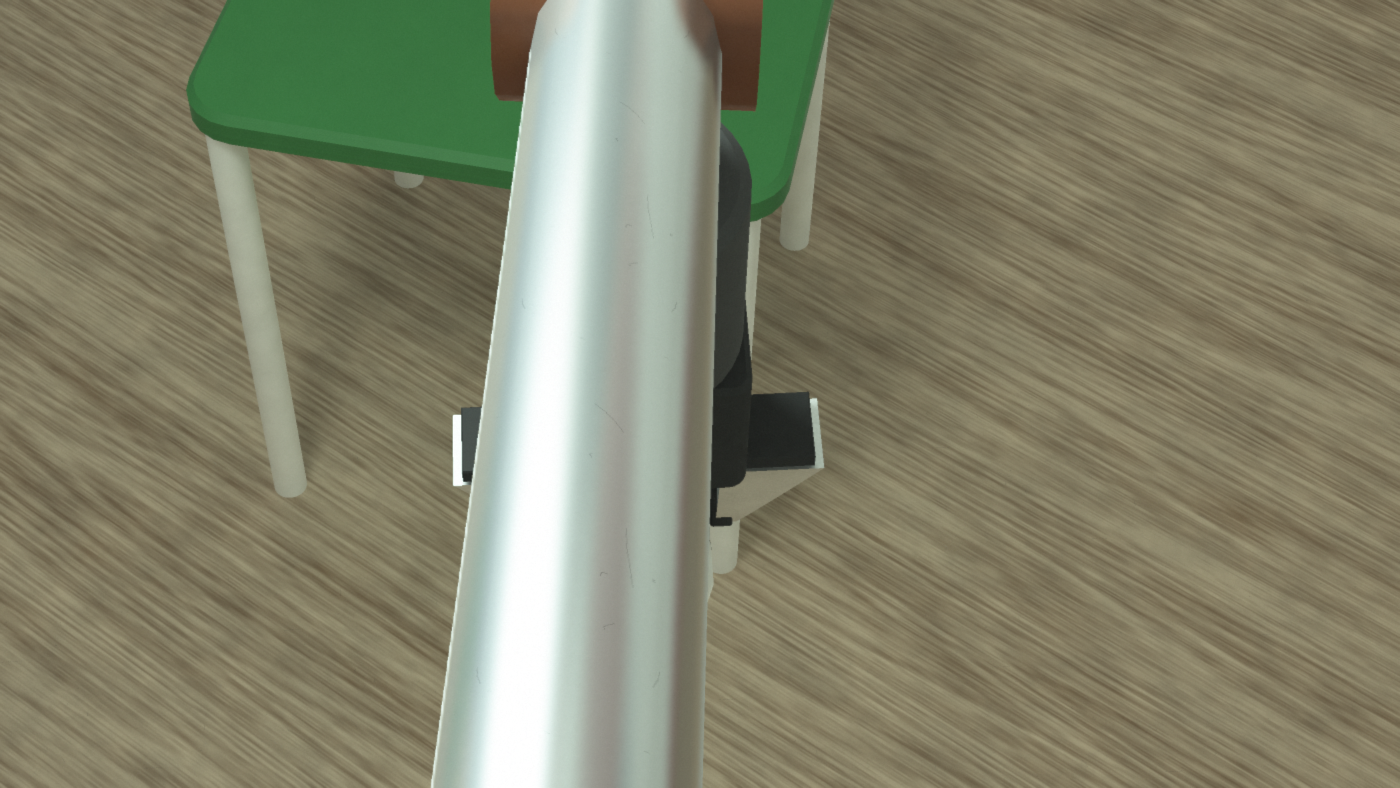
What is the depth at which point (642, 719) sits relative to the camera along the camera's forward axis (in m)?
0.327

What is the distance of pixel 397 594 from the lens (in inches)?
75.01

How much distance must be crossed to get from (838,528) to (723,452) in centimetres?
133.6

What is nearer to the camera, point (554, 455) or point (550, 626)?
point (550, 626)

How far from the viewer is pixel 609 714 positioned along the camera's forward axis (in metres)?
0.325

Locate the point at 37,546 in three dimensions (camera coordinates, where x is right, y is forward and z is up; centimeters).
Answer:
(-56.1, 192.6, -12.9)

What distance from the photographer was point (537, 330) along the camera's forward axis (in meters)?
0.387

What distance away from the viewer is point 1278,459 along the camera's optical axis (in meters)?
2.022

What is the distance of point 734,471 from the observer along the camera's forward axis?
64.3cm

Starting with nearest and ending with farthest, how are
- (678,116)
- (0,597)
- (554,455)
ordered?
(554,455) < (678,116) < (0,597)

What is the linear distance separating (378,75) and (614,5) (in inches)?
47.61

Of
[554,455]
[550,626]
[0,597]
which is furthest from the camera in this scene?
[0,597]

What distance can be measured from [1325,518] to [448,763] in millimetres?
1755

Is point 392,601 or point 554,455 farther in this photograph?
point 392,601

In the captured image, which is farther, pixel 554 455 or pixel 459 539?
pixel 459 539

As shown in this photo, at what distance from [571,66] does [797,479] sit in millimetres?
251

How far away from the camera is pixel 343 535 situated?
6.370 feet

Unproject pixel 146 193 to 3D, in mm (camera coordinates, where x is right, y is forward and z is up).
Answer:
(-533, 2187, 193)

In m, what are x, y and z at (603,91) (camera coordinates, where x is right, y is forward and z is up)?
(-0.018, 0.433, 0.058)

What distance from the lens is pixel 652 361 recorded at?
15.03 inches

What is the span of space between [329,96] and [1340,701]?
948 mm

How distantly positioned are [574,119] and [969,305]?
1720 millimetres

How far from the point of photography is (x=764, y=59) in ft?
5.437
